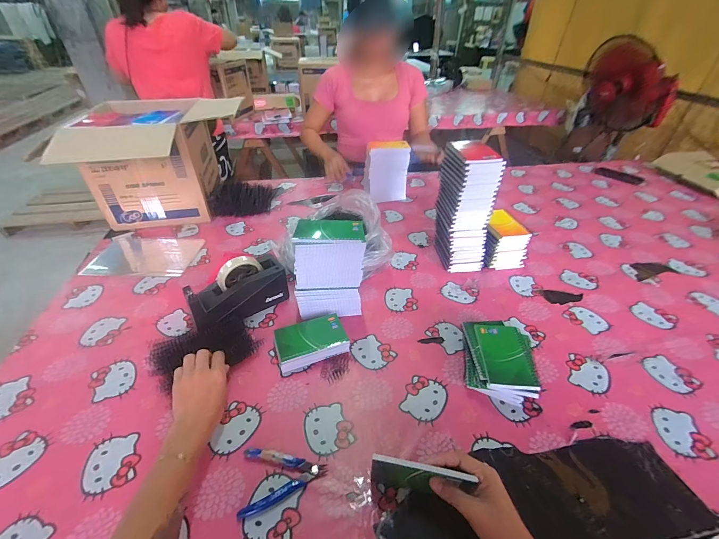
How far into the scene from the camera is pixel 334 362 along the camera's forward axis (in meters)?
0.624

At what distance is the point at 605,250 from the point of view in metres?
0.968

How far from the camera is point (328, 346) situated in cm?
61.2

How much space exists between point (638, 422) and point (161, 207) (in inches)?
48.72

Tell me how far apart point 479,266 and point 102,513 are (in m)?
0.853

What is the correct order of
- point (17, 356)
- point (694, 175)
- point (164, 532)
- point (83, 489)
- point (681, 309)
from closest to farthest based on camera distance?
1. point (164, 532)
2. point (83, 489)
3. point (17, 356)
4. point (681, 309)
5. point (694, 175)

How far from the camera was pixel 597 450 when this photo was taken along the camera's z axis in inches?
19.95

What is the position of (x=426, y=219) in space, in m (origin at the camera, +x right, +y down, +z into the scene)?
(0.218, -0.165, 1.064)

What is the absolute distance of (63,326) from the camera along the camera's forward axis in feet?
2.252

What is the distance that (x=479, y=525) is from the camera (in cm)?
38.3

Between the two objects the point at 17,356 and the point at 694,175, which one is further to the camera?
the point at 694,175

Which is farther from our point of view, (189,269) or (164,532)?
(189,269)

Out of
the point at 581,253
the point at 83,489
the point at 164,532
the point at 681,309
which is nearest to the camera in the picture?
the point at 164,532

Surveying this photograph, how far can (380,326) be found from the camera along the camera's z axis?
699mm

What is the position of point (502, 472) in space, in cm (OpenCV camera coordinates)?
(21.5, 30.5, 48.8)

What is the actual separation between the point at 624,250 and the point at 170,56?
2009 millimetres

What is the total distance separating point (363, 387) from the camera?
58.2cm

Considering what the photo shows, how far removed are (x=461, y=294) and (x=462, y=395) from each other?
0.900 ft

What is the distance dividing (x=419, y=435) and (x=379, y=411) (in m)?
0.072

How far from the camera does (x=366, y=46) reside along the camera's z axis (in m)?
1.162

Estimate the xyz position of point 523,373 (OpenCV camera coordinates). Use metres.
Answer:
(0.278, 0.175, 0.550)

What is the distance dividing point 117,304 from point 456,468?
0.771 meters

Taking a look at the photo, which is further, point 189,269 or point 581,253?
point 581,253
